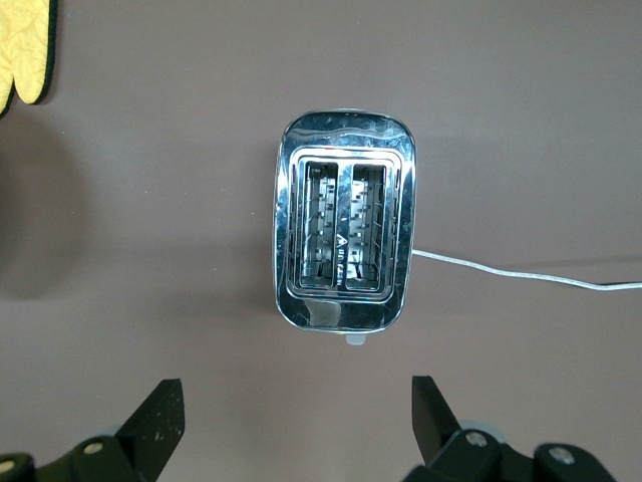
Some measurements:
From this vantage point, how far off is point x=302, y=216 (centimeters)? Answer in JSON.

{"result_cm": 43}

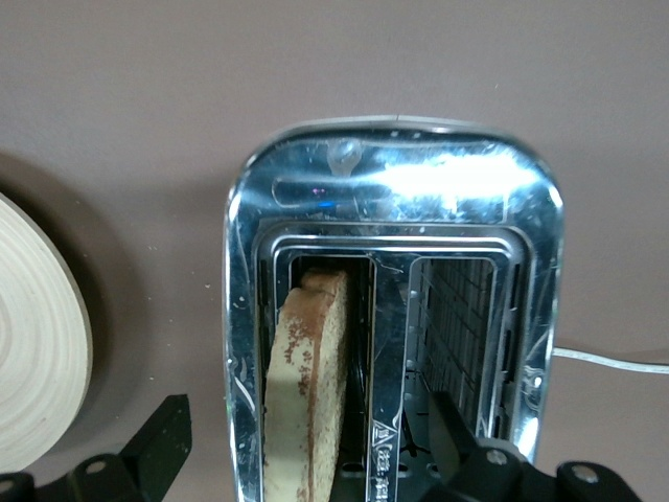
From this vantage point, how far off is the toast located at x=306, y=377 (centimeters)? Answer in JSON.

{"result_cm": 15}

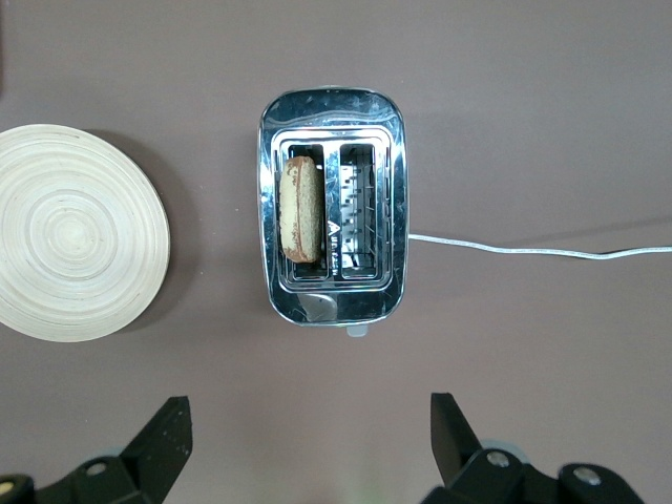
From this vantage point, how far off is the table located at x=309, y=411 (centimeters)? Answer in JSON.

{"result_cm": 65}

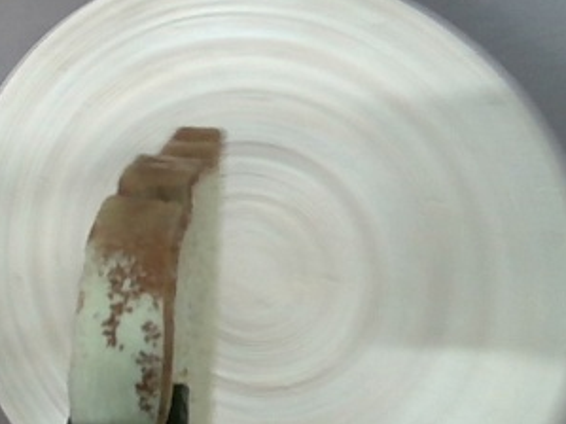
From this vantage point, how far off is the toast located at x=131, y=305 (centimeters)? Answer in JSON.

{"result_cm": 14}

